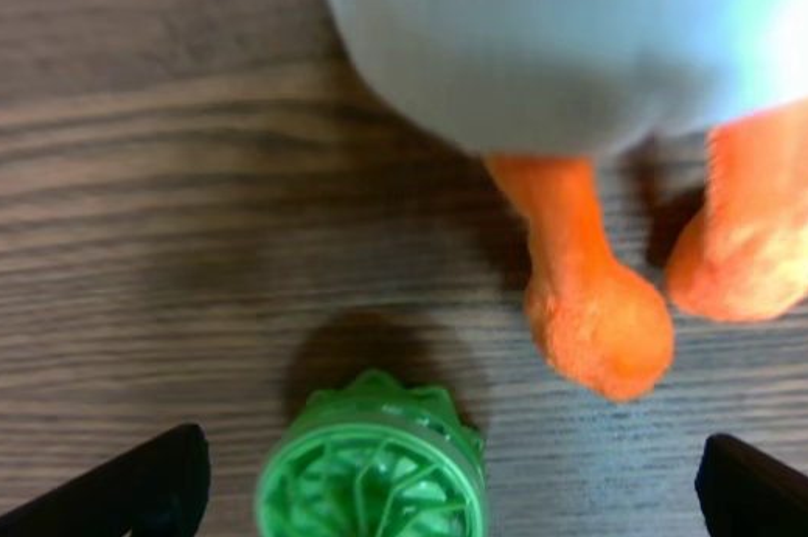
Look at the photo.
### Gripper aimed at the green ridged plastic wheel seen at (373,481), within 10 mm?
No

